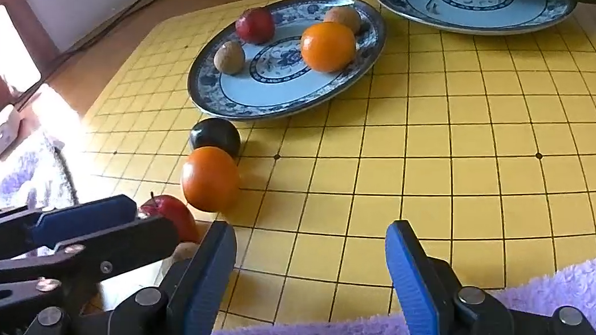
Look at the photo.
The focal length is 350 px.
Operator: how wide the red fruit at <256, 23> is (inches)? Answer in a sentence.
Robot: To grasp the red fruit at <256, 23>, the gripper must open about 1.2 in.
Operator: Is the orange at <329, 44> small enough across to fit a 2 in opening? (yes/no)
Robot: yes
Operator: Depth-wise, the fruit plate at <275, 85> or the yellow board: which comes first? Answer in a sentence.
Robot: Of the fruit plate at <275, 85> and the yellow board, the shallower in depth is the yellow board.
